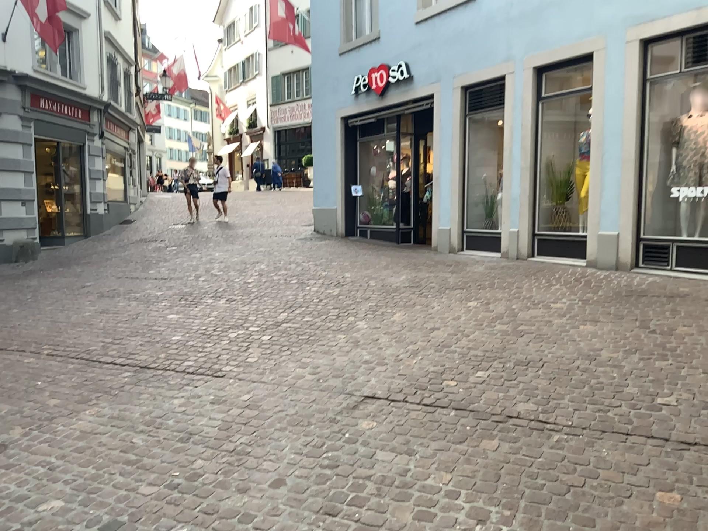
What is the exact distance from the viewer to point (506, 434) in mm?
3143

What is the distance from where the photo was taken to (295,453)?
3.12 m

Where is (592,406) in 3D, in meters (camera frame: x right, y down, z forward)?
(1.40, 0.81, 3.38)

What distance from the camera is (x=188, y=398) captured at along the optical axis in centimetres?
402

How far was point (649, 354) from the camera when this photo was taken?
410cm

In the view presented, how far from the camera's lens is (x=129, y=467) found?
3096 mm

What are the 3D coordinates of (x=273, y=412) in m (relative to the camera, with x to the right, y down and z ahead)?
(-0.46, 0.91, 3.68)

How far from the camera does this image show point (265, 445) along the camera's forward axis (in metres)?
3.24

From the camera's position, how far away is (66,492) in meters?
2.89

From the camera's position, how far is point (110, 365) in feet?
16.0

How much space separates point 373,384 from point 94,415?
1.84 meters

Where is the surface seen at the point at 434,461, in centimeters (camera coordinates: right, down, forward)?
(43, 97, 292)

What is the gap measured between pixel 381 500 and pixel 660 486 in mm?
1216

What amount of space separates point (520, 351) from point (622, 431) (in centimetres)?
134

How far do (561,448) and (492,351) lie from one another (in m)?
1.51

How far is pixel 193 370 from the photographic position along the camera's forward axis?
456cm
